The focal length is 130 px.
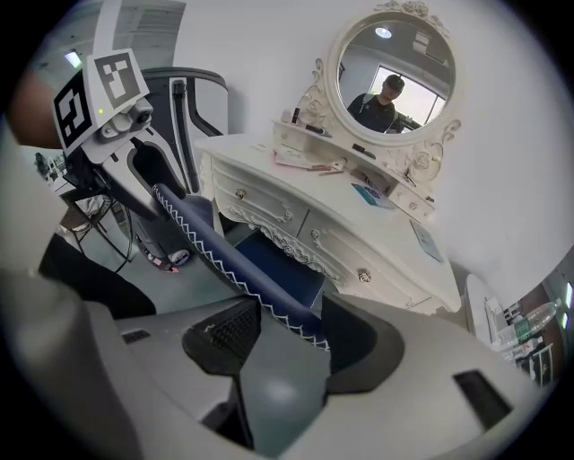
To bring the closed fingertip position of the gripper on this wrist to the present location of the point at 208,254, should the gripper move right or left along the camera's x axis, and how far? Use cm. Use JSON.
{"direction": "left", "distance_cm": 5.6}

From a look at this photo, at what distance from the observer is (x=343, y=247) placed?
30.9cm

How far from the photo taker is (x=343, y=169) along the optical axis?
1.625ft

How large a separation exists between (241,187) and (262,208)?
0.291ft

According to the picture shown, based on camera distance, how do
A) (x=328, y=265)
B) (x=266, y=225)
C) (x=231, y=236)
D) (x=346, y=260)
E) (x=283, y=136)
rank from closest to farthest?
(x=346, y=260), (x=328, y=265), (x=266, y=225), (x=283, y=136), (x=231, y=236)

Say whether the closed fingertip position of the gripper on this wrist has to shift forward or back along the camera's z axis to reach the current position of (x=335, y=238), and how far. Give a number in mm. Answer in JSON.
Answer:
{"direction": "forward", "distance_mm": 205}

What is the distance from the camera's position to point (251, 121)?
64.6 cm

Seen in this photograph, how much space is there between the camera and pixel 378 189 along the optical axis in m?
0.44

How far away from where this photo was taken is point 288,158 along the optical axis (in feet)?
1.19

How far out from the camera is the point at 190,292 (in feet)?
2.19

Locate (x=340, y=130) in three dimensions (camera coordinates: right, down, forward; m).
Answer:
(0.213, -0.408, 0.476)

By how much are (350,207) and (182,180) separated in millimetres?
730

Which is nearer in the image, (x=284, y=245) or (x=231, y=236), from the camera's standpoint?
(x=284, y=245)

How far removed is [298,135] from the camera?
480mm

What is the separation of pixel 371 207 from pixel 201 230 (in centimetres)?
38.1

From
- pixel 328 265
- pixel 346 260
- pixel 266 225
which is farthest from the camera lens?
pixel 266 225

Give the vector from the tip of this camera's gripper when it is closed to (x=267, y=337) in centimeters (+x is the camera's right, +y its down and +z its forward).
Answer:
(-11.6, 56.6, 54.0)

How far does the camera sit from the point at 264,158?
37.6 cm

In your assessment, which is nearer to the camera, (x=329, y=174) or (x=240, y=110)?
(x=329, y=174)

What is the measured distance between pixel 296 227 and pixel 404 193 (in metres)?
0.40

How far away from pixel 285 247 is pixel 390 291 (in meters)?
0.32

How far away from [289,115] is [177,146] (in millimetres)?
512

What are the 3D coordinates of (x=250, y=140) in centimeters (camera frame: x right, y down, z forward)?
(-15.5, -35.1, 47.7)

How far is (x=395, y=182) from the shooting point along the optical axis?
1.319 feet

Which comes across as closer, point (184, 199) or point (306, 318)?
point (306, 318)

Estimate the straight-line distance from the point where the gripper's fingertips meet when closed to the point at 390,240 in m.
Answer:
0.28

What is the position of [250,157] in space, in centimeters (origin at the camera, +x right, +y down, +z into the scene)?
(-11.3, -20.6, 36.3)
